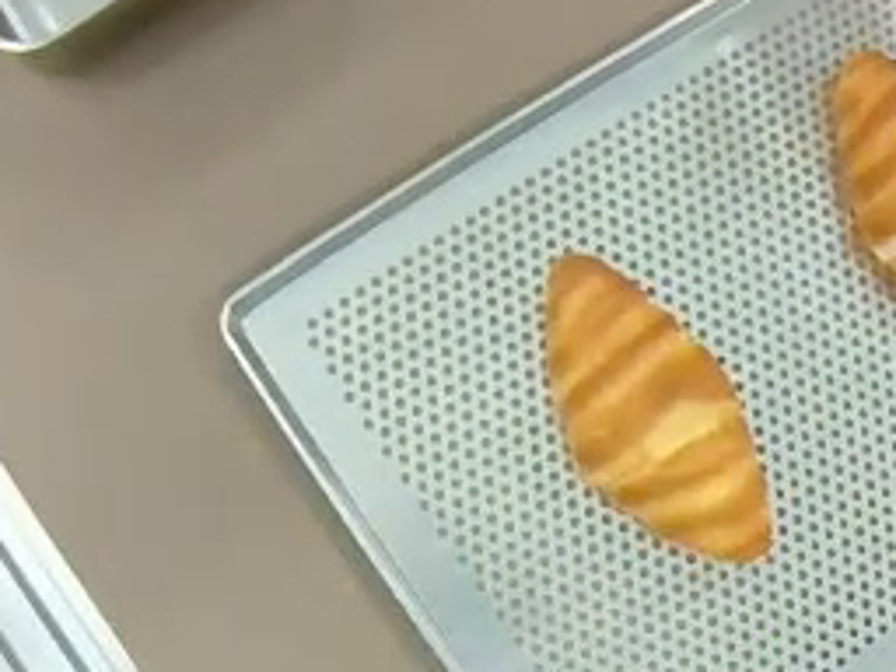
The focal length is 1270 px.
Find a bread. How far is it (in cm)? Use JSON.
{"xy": [645, 400], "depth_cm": 49.7}
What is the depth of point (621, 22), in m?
0.562
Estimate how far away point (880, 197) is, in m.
0.540
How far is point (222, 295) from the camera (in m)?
0.525
